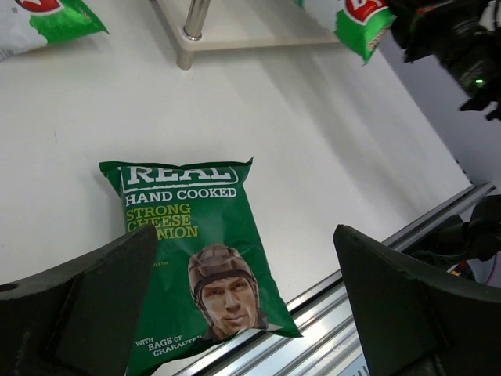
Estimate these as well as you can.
Operator: The dark green REAL bag at pixel [213, 289]: nearer than 30cm to the end effector's fingertips? Yes or no?
Robot: Yes
